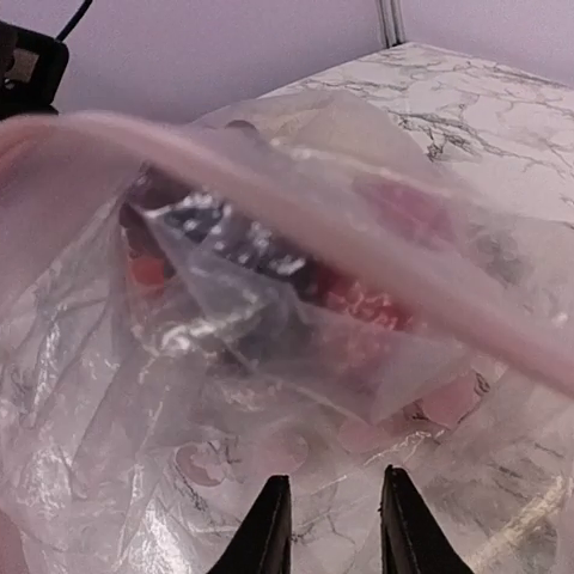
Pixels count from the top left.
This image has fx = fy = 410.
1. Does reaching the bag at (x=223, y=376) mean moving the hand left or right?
Left.
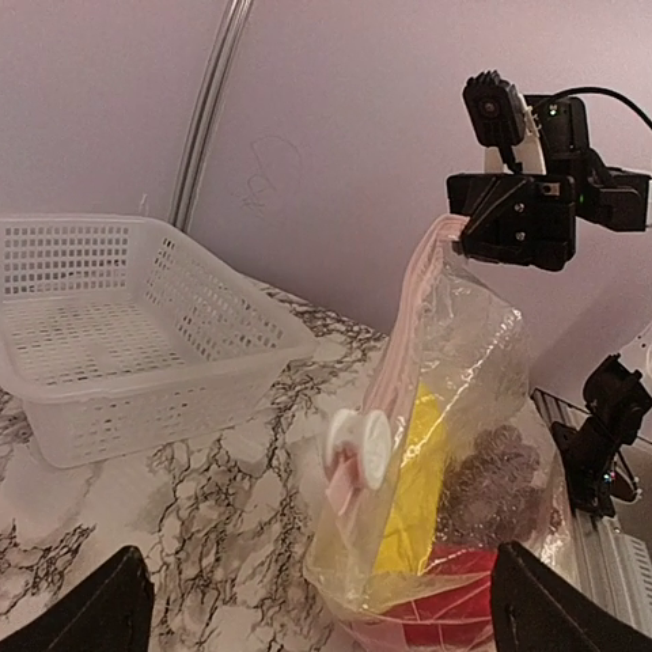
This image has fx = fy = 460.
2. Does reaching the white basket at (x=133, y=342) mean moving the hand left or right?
Left.
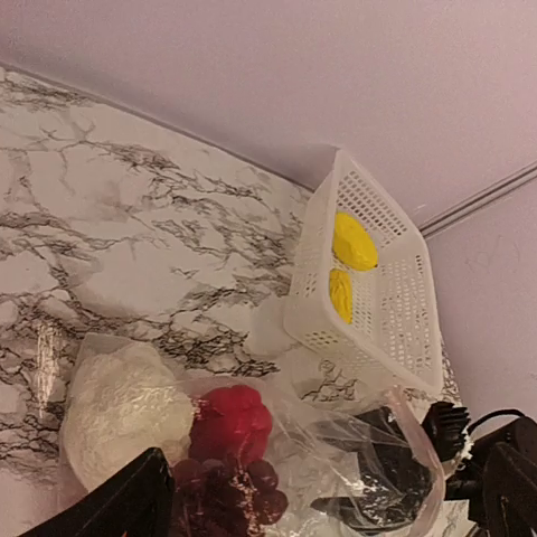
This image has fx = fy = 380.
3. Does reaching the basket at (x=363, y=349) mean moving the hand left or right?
Right.
